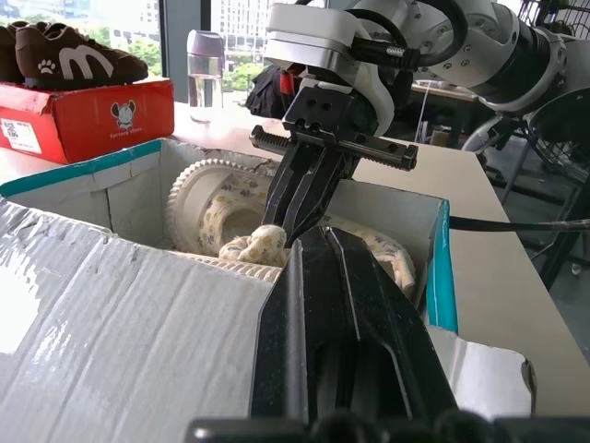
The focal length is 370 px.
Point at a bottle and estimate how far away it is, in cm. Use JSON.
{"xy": [206, 53], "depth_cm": 64.2}
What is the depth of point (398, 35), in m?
0.215
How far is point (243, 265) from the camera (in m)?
0.124
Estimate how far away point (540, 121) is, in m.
0.291
